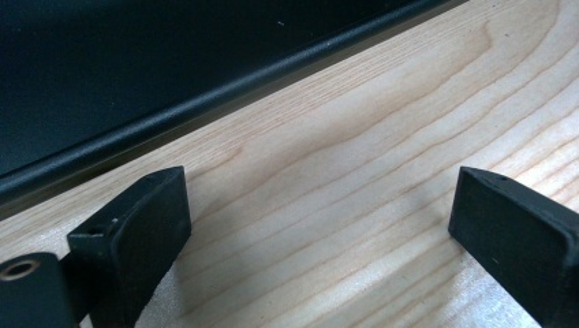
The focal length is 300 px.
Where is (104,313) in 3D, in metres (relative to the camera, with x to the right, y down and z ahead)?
(-0.038, 0.031, 0.060)

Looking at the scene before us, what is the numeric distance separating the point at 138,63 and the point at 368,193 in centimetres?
11.2

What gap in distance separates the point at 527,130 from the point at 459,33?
5.9 cm

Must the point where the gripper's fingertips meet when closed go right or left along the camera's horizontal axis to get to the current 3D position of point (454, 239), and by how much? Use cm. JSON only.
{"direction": "right", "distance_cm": 4.6}

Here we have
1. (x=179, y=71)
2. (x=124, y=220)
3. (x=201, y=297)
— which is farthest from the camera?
(x=179, y=71)

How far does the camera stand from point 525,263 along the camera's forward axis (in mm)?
64

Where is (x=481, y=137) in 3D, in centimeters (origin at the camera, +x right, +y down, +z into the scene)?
(7.9, -1.1, 12.0)

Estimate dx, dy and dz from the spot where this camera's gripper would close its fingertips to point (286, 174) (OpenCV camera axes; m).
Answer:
(-0.011, -0.003, -0.002)

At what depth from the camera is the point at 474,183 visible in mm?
77

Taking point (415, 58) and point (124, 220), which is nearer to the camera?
point (124, 220)

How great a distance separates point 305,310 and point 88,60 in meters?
0.137

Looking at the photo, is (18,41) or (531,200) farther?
(18,41)

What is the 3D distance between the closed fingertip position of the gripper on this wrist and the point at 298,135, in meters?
0.020

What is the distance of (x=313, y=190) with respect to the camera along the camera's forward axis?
10.8cm

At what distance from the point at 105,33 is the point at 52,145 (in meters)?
0.060

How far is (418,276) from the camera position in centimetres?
9.5

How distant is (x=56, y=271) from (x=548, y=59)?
200mm

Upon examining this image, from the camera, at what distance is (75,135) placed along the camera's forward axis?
4.50 inches

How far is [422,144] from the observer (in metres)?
0.118

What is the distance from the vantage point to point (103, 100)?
12.1cm

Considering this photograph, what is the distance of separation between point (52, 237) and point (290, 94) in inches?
3.91

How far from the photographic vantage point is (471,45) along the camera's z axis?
144mm

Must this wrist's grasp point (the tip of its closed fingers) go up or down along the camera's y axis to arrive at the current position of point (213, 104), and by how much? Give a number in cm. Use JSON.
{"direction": "up", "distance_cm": 3.0}

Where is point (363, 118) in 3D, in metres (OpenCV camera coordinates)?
(0.031, -0.019, 0.123)

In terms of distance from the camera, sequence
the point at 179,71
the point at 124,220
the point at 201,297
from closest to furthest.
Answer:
the point at 124,220
the point at 201,297
the point at 179,71

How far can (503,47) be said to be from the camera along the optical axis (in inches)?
5.66

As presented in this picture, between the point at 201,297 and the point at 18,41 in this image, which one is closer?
the point at 201,297
